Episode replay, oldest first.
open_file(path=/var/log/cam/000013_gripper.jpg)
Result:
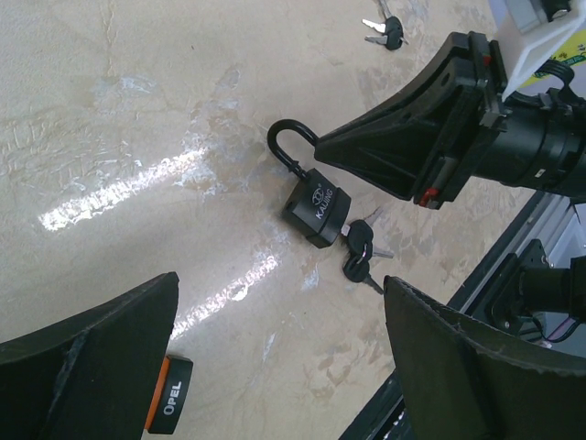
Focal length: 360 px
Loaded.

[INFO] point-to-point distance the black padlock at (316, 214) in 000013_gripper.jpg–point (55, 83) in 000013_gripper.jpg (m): 0.204
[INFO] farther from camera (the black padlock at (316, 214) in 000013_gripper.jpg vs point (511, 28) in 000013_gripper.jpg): black padlock at (316, 214) in 000013_gripper.jpg
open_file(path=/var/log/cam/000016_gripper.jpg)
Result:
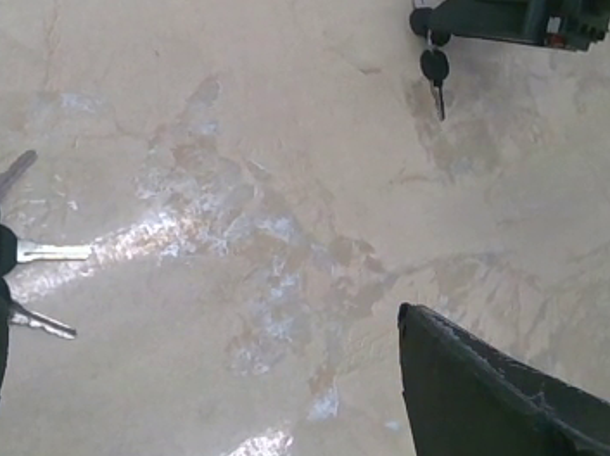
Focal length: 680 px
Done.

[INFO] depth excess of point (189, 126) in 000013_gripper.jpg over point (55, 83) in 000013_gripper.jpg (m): 0.048
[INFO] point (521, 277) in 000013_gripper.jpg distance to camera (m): 0.521
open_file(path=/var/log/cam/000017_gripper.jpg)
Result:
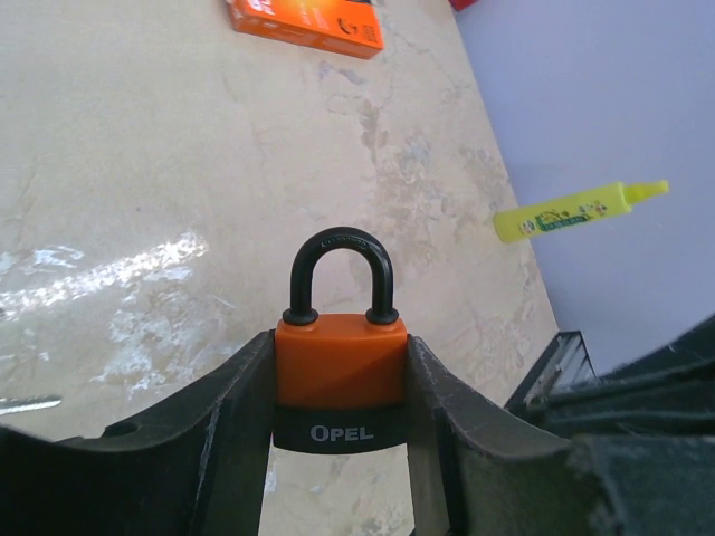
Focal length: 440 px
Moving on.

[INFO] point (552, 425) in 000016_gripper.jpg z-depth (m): 0.086
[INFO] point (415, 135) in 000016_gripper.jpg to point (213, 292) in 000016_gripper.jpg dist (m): 0.195
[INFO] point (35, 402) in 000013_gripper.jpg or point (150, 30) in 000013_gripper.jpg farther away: point (150, 30) in 000013_gripper.jpg
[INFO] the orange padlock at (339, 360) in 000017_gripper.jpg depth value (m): 0.133
